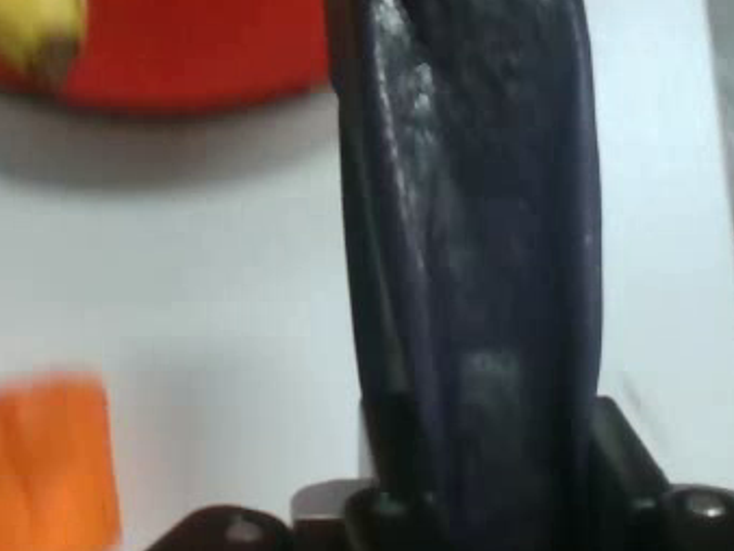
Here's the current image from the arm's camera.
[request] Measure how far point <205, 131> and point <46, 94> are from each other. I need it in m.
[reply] roughly 0.052 meters
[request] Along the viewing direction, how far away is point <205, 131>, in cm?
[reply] roughly 37.0 centimeters
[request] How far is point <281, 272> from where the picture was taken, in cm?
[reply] roughly 36.5 centimeters
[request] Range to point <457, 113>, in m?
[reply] roughly 0.172 meters
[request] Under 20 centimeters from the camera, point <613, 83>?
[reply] no
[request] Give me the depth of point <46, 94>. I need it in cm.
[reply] roughly 33.4 centimeters
